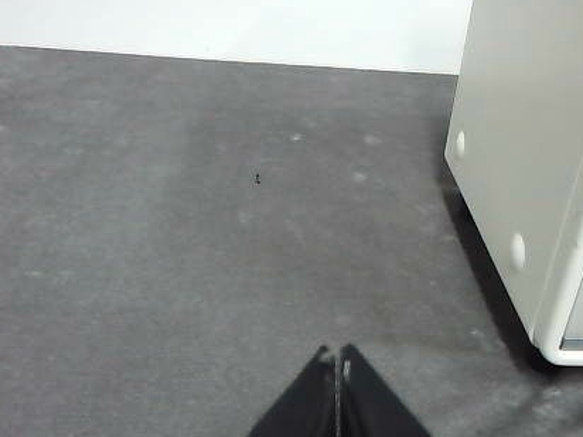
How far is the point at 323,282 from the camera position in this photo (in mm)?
367

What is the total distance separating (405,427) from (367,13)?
25.58 inches

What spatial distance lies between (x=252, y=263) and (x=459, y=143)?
155 mm

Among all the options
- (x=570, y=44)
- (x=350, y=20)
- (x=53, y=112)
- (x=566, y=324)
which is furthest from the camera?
(x=350, y=20)

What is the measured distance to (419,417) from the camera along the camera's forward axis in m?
0.283

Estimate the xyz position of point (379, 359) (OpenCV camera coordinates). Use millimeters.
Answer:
(43, 69, 313)

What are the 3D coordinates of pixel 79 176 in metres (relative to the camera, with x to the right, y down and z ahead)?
(-0.149, -0.030, 0.467)

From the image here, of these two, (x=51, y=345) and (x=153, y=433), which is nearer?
(x=153, y=433)

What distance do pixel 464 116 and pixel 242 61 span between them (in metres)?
0.368

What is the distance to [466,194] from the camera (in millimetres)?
395

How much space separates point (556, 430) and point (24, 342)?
9.81 inches

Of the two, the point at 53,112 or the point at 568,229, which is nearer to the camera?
the point at 568,229

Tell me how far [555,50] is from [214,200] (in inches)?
9.82

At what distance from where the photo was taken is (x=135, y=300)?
349mm

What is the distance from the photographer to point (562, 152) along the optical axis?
0.846 ft

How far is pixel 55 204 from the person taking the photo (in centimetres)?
43.2

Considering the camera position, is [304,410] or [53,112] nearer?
[304,410]

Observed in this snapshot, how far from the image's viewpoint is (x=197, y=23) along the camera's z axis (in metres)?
0.692

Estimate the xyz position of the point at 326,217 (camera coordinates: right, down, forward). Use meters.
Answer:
(0.023, -0.001, 0.430)

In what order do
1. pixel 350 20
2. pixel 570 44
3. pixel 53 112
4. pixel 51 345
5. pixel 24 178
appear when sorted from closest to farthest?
pixel 570 44 < pixel 51 345 < pixel 24 178 < pixel 53 112 < pixel 350 20

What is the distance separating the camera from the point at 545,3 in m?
0.276

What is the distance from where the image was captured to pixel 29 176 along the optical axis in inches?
18.27

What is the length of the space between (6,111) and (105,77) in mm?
115
